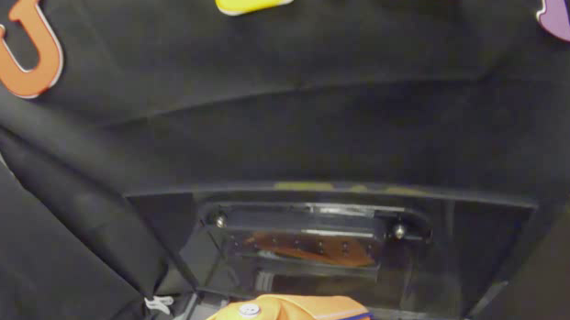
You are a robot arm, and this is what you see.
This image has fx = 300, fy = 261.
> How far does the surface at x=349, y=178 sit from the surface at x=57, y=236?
My estimate is 0.845 m.
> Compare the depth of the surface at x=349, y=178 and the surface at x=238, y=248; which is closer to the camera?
The surface at x=238, y=248.
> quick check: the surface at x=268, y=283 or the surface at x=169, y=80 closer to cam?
The surface at x=268, y=283 is closest.
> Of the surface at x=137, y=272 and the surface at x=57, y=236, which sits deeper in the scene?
My answer is the surface at x=137, y=272.
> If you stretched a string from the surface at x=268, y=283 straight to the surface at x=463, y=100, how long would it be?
Roughly 0.459 m in a straight line.
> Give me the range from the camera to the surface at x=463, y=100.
0.436 m or so.
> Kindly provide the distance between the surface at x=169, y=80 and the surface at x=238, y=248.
approx 0.389 m
